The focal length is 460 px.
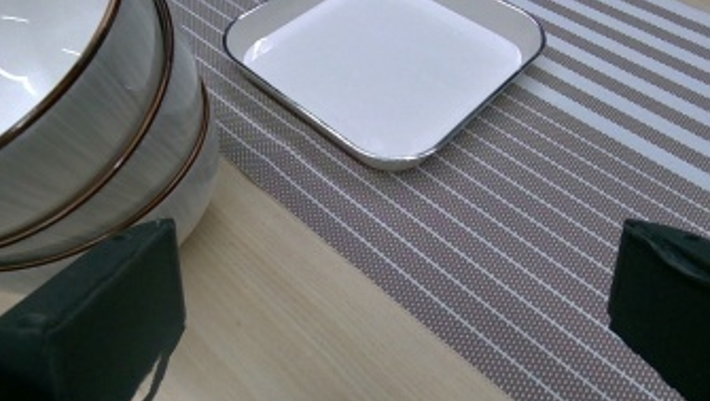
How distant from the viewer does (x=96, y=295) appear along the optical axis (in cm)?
6.3

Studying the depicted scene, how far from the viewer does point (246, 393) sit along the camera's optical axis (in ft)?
0.591

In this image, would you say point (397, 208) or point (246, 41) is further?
point (246, 41)

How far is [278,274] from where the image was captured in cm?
20.8

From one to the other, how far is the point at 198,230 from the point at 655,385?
0.207m

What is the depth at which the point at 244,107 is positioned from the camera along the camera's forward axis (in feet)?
0.870

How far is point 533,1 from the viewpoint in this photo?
1.051ft

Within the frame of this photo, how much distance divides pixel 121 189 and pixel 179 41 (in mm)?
52

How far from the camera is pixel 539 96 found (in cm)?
26.9

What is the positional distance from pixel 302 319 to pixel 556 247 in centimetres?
12.2

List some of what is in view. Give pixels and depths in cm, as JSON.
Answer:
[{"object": "mat", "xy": [594, 162], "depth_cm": 24.3}]

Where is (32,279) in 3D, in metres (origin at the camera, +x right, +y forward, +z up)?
(-0.105, 0.150, -0.026)

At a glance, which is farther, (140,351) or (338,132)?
(338,132)

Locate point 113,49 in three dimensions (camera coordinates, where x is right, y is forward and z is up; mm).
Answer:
(-62, 118, 39)

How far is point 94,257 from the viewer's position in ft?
0.234

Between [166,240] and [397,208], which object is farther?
[397,208]

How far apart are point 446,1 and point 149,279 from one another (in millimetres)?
292

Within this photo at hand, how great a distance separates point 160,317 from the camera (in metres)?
0.079
